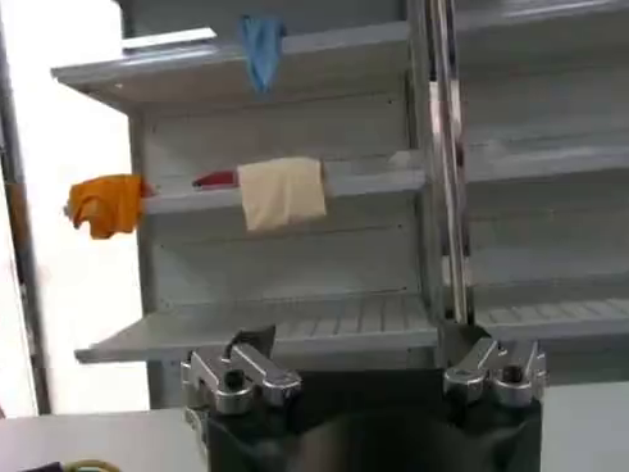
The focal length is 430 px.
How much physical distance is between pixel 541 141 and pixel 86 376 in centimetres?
195.4

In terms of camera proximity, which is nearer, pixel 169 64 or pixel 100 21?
pixel 169 64

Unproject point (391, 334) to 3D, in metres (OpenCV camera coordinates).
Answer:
(0.182, 0.230, 0.982)

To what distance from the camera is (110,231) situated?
1.078 meters

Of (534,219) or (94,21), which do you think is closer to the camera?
(534,219)

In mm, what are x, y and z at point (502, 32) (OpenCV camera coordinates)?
(439, -472, 956)

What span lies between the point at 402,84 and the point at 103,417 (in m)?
1.162

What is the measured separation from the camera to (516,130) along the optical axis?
1271mm

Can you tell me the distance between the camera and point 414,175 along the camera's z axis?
0.962m

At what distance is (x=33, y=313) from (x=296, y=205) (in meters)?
1.479

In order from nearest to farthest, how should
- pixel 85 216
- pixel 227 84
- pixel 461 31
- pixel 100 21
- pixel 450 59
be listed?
1. pixel 450 59
2. pixel 461 31
3. pixel 85 216
4. pixel 227 84
5. pixel 100 21

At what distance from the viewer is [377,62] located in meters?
1.145

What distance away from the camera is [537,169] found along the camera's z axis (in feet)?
2.993

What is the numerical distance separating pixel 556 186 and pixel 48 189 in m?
1.902

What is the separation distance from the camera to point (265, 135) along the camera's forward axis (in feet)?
4.592

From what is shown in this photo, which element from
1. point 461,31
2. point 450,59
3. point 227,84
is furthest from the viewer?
point 227,84

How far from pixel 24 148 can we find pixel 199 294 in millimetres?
1030

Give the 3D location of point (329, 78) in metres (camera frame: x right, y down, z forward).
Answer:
(0.048, -0.463, 1.264)

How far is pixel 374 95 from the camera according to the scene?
133.0 cm

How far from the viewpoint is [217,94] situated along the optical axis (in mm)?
1336

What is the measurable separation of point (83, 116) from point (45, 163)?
0.257 meters

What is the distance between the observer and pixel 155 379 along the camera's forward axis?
4.740 ft
